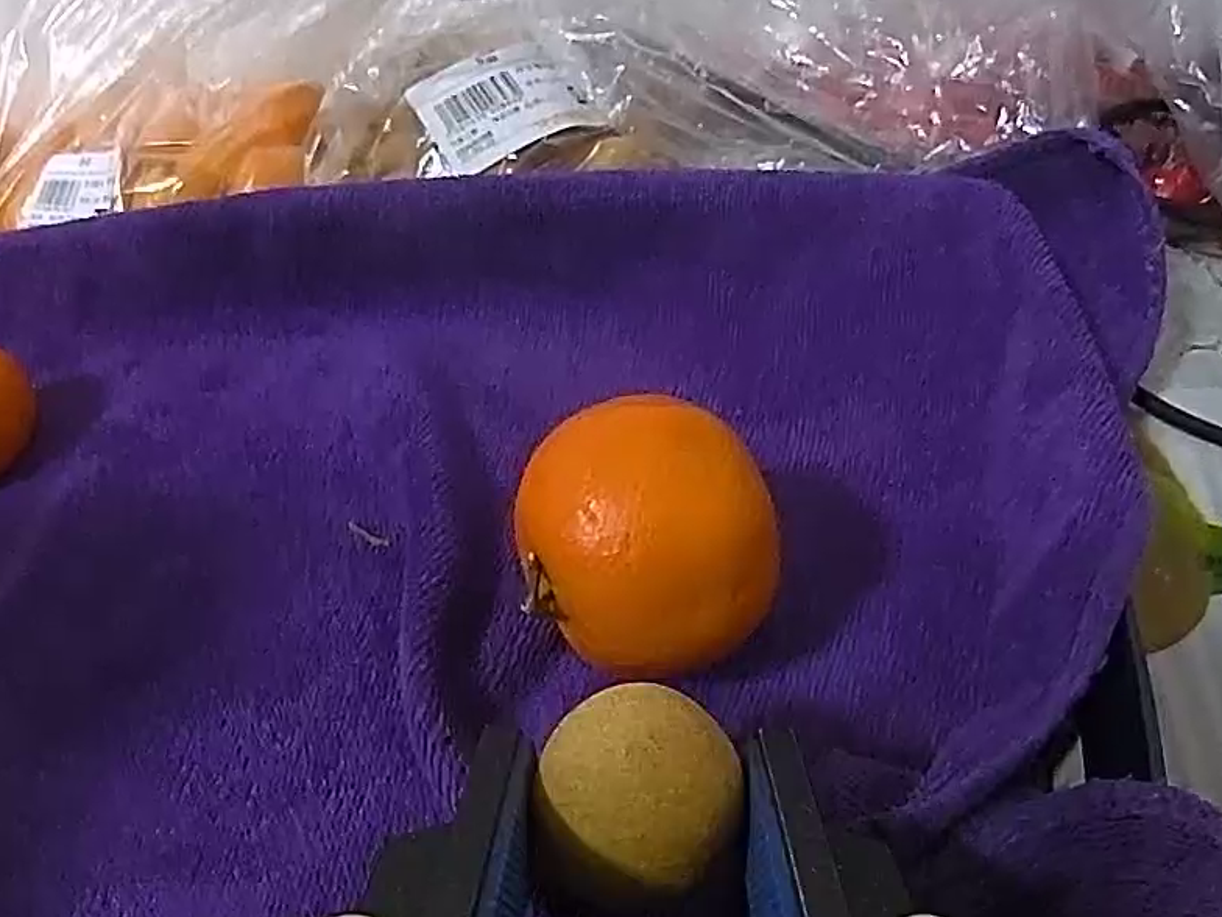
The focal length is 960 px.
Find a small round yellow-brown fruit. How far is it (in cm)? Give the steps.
Pixel: (639, 777)
Edges: (639, 683), (639, 897)
Span in the image = 897 - 683 = 214 px
Real span ≈ 2.6 cm
Depth = focal length × real span / span in the image = 960 × 2.6 / 214 = 11.7 cm
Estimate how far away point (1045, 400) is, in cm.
15.2
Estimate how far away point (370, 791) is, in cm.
14.3
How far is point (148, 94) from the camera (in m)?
0.284
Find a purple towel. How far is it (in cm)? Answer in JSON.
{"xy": [120, 715], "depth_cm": 15.8}
